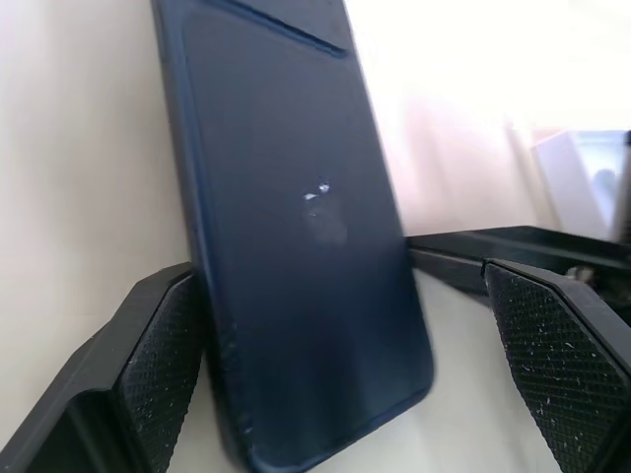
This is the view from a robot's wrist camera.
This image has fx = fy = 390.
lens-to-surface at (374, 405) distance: 0.10 m
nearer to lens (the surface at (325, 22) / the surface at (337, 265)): The surface at (337, 265)
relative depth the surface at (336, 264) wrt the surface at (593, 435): 0.05 m
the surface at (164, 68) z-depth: 0.09 m
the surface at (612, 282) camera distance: 0.12 m
